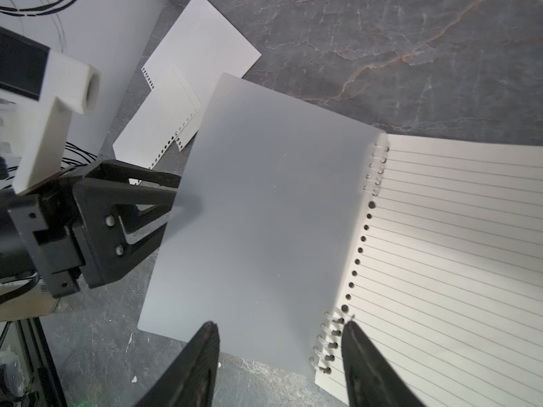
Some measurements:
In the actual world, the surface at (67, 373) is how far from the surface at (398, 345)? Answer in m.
0.510 m
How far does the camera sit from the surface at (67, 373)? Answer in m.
0.388 m
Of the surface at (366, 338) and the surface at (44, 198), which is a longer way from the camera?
the surface at (44, 198)
